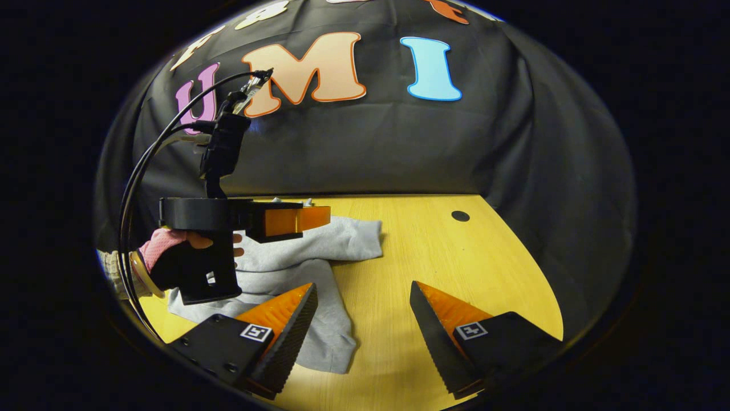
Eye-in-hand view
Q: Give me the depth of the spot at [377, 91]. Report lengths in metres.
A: approx. 0.405 metres
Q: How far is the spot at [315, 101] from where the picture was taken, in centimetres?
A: approx. 41.3 centimetres
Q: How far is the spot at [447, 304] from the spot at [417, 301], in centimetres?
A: approx. 3.3 centimetres
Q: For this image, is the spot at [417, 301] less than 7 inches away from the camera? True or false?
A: true
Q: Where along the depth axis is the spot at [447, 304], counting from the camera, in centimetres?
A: approx. 9.8 centimetres
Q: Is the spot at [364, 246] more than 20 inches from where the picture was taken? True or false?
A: false
